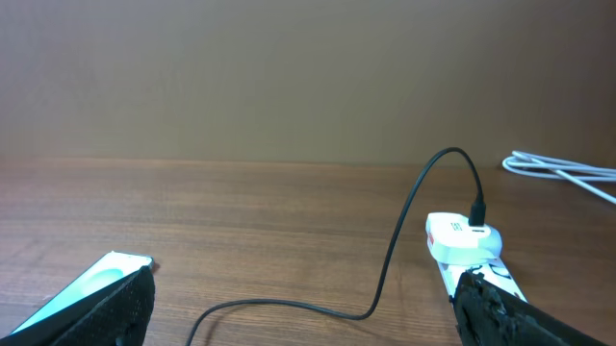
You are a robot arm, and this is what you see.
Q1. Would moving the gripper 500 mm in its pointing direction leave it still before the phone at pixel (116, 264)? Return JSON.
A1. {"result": false}

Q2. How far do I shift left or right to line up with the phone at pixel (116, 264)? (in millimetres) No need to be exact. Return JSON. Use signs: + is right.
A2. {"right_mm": -224}

